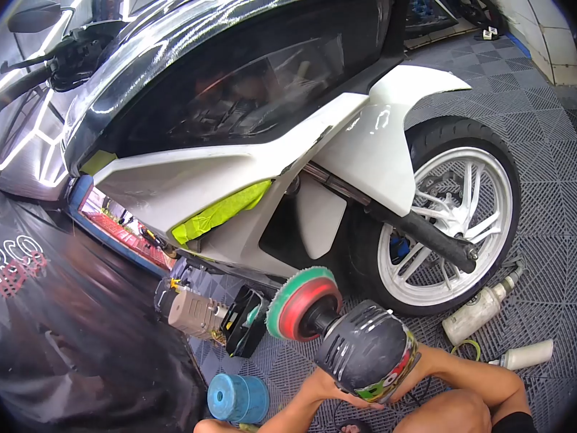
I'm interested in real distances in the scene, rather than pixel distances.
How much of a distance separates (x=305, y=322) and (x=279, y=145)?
5.96 inches

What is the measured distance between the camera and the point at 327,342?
144mm

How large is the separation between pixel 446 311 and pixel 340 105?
65.2 cm

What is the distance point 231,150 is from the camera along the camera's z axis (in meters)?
0.139

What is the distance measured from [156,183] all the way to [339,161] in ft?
0.676

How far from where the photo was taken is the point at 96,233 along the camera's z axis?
85.54 inches

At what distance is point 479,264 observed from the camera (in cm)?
40.5

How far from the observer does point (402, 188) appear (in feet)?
0.842

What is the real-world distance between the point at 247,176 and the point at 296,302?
112 millimetres

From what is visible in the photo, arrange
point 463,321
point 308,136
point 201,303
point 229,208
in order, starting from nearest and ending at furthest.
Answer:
point 308,136 < point 229,208 < point 463,321 < point 201,303

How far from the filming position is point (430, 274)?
580 millimetres

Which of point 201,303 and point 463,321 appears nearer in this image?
point 463,321

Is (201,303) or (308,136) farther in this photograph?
(201,303)

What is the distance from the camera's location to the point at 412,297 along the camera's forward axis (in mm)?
434

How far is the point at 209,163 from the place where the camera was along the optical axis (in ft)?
0.497

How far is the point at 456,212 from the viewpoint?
1.230 feet

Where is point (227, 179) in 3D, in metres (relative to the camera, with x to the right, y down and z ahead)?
(-0.044, -0.027, 0.156)

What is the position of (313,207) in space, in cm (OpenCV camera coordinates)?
(3.9, -1.4, 34.5)

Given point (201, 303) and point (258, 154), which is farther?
point (201, 303)

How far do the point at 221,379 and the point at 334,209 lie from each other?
0.859 meters

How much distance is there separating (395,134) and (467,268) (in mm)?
309

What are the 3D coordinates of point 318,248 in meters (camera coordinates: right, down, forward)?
(0.051, 0.055, 0.374)

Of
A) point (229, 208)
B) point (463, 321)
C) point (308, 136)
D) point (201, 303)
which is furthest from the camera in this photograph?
point (201, 303)
